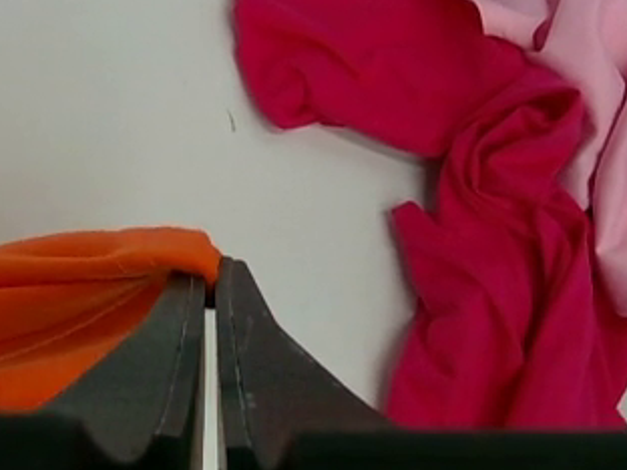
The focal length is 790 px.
nearer item, pixel (467, 149) vs pixel (185, 436) ... pixel (185, 436)
measured depth of pixel (290, 185) ... 47.4 cm
pixel (296, 103) distance from lens ... 47.1 cm
pixel (131, 175) depth ... 43.1 cm
